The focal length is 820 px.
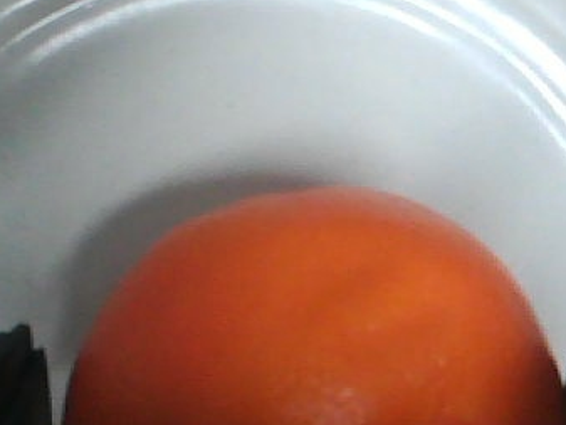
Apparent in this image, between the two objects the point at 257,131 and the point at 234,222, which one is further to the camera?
the point at 257,131

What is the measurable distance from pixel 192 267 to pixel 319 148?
0.185 ft

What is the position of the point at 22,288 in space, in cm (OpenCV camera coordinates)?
(-4.3, 1.3, 13.9)

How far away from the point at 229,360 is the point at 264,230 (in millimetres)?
18

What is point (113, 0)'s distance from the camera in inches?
5.72

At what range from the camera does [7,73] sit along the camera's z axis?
0.461 ft

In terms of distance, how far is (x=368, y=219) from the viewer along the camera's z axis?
0.105 meters

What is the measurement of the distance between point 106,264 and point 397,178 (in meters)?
0.056

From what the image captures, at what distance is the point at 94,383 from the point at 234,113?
0.205ft

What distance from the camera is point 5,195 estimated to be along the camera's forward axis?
139 millimetres

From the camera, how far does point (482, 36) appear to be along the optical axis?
156mm

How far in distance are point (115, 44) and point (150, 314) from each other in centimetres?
6.1

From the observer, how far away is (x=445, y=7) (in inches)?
6.03

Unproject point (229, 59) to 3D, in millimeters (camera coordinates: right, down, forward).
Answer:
(-10, -28, 150)

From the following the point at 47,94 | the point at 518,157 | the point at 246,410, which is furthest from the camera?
the point at 518,157

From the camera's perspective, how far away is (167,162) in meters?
0.146

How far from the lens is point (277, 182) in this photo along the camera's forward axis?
0.496ft

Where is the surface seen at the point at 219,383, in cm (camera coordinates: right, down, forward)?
(-0.7, 1.9, 9.3)

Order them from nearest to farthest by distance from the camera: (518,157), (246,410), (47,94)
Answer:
1. (246,410)
2. (47,94)
3. (518,157)

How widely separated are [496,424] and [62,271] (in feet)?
0.257

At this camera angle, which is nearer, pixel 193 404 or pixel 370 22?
pixel 193 404

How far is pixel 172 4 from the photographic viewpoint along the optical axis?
148 millimetres
